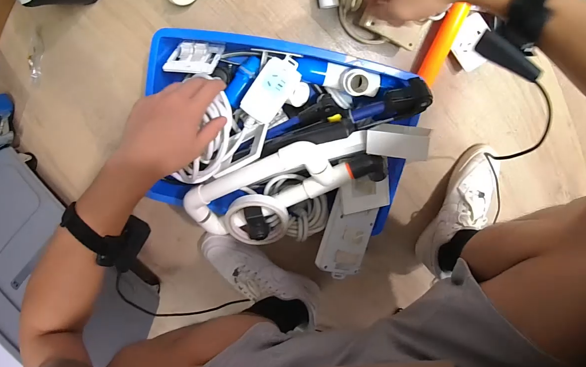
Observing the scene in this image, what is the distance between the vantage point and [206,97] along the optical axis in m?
0.33

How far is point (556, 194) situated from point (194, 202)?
2.728ft

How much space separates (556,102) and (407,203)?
17.53 inches

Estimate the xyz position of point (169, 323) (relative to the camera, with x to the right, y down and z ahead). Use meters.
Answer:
(-0.296, 0.318, 0.615)

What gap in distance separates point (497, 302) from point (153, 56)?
54.1 cm

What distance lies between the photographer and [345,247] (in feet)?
1.59

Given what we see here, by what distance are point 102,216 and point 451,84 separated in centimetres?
57.3

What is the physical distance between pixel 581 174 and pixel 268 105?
81.2cm

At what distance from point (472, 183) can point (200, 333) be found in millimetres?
520

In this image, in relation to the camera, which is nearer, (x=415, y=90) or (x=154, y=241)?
(x=415, y=90)

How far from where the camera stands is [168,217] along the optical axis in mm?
625

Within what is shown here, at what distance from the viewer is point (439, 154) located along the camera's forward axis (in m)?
0.55

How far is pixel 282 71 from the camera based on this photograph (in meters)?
0.40

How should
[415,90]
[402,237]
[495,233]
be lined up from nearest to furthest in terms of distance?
1. [495,233]
2. [415,90]
3. [402,237]

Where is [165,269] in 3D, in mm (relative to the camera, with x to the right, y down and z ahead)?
(-311, 201, 665)

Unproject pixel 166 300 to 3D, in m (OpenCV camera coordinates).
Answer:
(-0.345, 0.303, 0.722)

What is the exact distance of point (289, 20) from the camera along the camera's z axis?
0.46 meters

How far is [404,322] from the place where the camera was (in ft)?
1.28

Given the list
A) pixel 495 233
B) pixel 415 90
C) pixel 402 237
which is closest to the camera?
pixel 495 233

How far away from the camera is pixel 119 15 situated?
44.9cm

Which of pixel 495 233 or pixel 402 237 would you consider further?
pixel 402 237

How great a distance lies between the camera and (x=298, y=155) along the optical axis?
1.314ft
